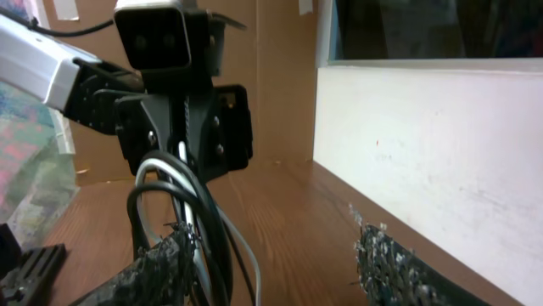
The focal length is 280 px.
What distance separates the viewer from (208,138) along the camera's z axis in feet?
0.630

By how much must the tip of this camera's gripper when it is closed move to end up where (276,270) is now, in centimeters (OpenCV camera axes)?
(1.3, 18.5, 41.3)

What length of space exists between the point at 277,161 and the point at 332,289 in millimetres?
617

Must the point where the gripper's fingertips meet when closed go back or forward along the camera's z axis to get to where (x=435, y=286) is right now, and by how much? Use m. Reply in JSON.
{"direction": "back", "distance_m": 0.035}

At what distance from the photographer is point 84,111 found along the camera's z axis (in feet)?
0.814

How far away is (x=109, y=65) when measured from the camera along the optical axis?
0.929 ft

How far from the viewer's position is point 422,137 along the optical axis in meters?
0.596

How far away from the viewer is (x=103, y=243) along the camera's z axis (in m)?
0.580

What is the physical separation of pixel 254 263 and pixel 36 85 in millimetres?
421

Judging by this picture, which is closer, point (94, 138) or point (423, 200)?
point (423, 200)

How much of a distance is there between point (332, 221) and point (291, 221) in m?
0.099

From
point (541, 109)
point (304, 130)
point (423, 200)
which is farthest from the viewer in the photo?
point (304, 130)

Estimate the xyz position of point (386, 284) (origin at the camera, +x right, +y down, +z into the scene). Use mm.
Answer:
(31, 35, 72)

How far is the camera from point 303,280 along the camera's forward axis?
485 millimetres

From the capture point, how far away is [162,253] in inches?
3.28

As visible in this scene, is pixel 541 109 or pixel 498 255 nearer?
pixel 541 109

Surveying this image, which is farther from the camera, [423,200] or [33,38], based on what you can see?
[423,200]

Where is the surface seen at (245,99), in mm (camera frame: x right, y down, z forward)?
(-19, -41, 222)

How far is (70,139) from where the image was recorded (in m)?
0.822

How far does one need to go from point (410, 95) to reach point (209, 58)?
55.4 cm

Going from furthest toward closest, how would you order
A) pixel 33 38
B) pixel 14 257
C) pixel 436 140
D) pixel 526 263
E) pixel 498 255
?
1. pixel 436 140
2. pixel 498 255
3. pixel 526 263
4. pixel 14 257
5. pixel 33 38

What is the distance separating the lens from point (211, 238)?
0.090 meters

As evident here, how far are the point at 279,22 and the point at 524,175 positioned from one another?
768 mm

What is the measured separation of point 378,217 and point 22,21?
722 millimetres

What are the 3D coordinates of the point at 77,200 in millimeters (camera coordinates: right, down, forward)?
(-537, 137, 766)

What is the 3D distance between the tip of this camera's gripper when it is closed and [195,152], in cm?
7.5

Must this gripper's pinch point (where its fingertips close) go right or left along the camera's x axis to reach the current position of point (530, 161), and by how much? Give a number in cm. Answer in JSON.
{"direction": "right", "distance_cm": 39.7}
